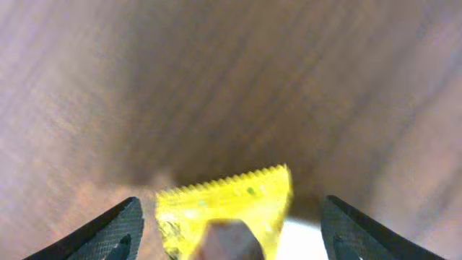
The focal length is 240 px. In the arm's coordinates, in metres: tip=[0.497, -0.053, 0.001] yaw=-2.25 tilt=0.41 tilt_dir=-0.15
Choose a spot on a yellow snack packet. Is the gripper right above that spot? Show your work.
Yellow snack packet: at (238, 191)
Where the gripper would land: (228, 214)
Error right in the image ~ 0.004 m
Error up in the image ~ 0.010 m
Image right, in the arm's axes = (cos(yaw), sin(yaw)) = (cos(-2.25), sin(-2.25)) = (-0.628, -0.778)
Image up, in the arm's axes = (-sin(yaw), cos(yaw)) = (0.778, -0.628)
Move = error right * image right + error up * image up = 0.004 * (-0.628, -0.778) + 0.010 * (0.778, -0.628) = (0.005, -0.009) m
Target = tip + move = (0.497, -0.053) + (0.005, -0.009) = (0.502, -0.062) m
Distance to move = sqrt(0.005**2 + (-0.009)**2) = 0.010 m
Lined up (within 0.02 m)? 0.010 < 0.02, so yes
